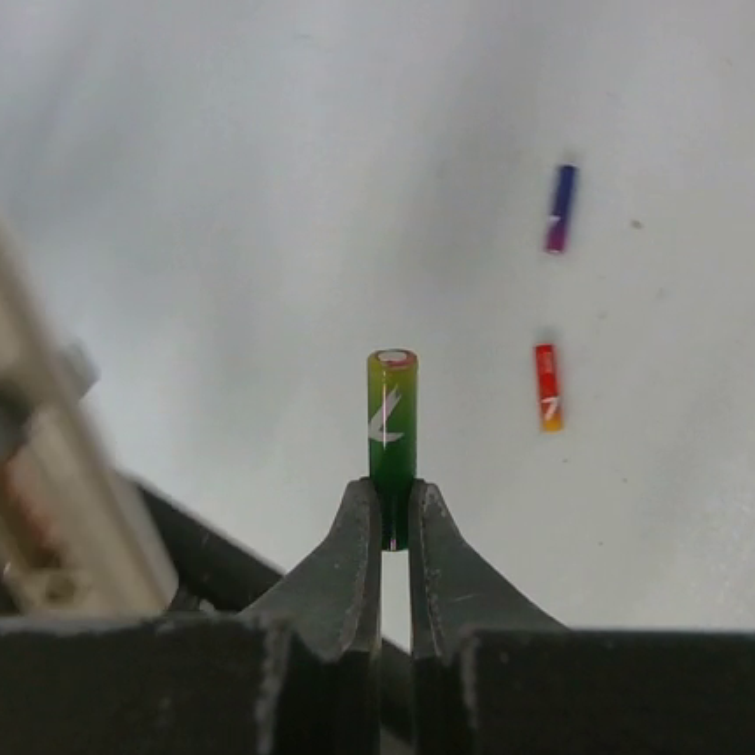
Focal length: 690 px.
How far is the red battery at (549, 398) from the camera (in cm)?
34.5
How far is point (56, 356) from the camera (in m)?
0.176
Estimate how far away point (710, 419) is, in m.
0.325
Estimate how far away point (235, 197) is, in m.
0.400
